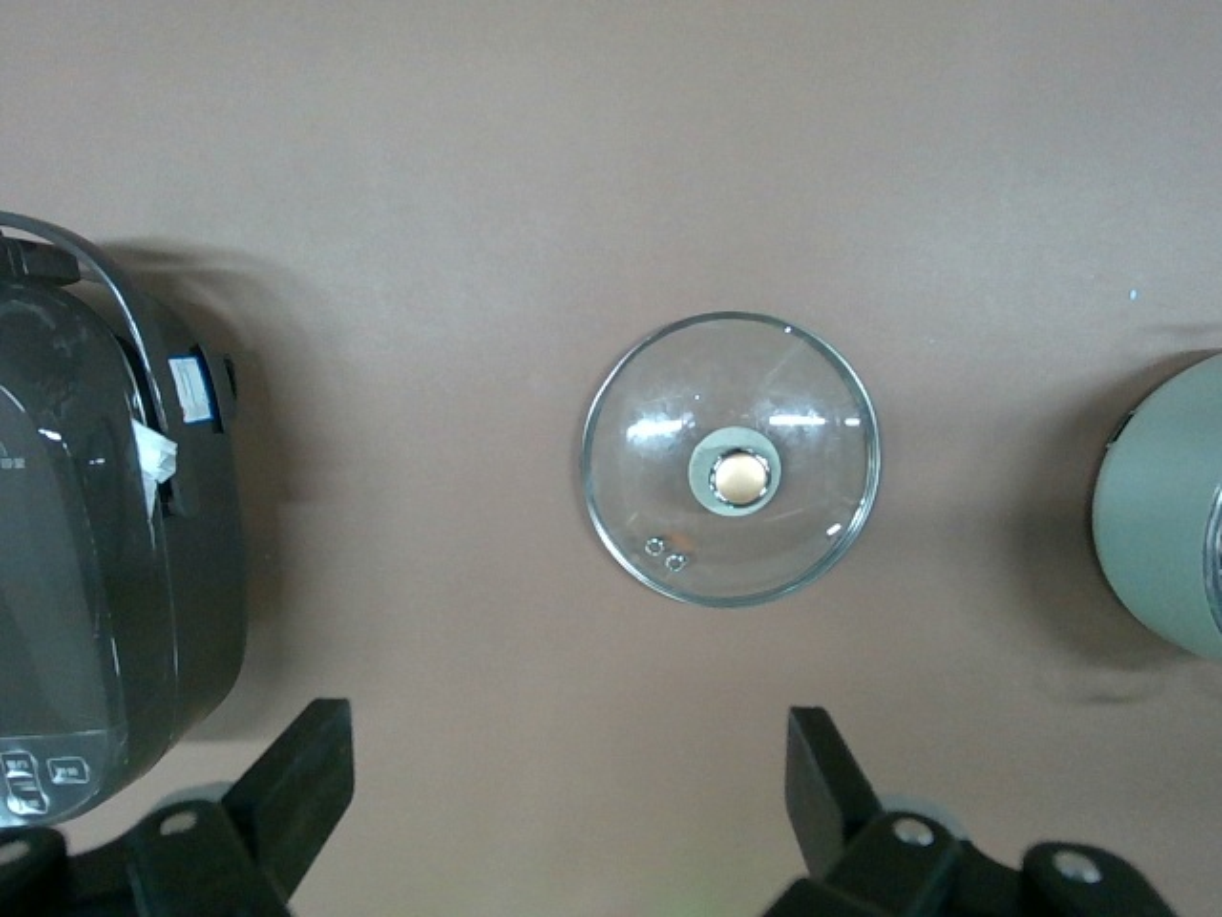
Edge to edge, the lid at pixel (732, 459) spans 239 mm.
By my estimate, the lid at pixel (732, 459) is 540 mm from the camera.
